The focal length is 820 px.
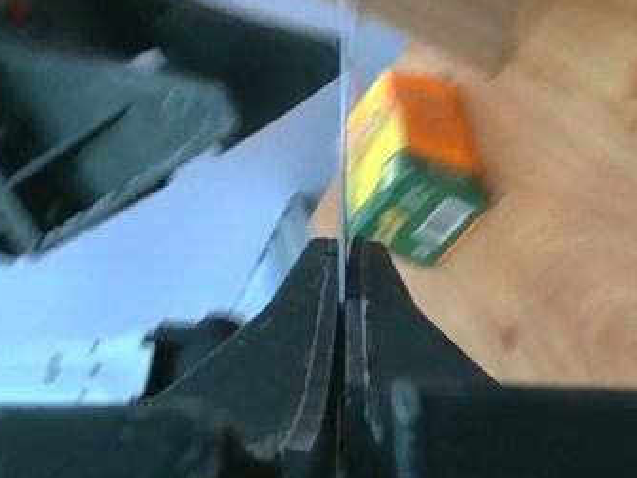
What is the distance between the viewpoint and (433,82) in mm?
608

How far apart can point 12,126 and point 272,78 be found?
91 mm

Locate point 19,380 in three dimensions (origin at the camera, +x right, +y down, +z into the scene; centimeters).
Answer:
(-19.3, 9.0, 54.3)

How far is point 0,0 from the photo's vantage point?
279mm

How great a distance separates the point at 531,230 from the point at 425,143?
9.9 centimetres

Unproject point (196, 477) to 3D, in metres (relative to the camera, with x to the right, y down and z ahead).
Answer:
(-0.005, 0.009, 0.033)

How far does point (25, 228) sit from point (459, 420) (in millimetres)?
244

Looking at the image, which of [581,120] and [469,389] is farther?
[581,120]

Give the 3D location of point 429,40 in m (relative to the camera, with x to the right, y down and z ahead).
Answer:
(0.078, -0.138, 0.555)

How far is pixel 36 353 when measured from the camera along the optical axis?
564 millimetres

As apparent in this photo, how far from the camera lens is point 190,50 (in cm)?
30.7

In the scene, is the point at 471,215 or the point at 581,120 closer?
the point at 581,120

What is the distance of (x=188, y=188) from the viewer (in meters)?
0.827

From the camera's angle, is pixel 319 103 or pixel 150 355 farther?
pixel 319 103

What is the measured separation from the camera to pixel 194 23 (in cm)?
30.3

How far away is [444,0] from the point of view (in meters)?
0.557

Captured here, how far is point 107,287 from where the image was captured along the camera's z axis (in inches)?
34.09

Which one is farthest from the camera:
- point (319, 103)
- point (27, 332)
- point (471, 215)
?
point (27, 332)

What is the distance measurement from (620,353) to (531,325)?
72 millimetres

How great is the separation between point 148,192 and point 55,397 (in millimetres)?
322

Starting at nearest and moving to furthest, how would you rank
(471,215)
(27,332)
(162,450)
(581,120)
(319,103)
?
(162,450) < (581,120) < (471,215) < (319,103) < (27,332)

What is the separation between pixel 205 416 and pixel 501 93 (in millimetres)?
556

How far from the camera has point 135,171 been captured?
246 mm
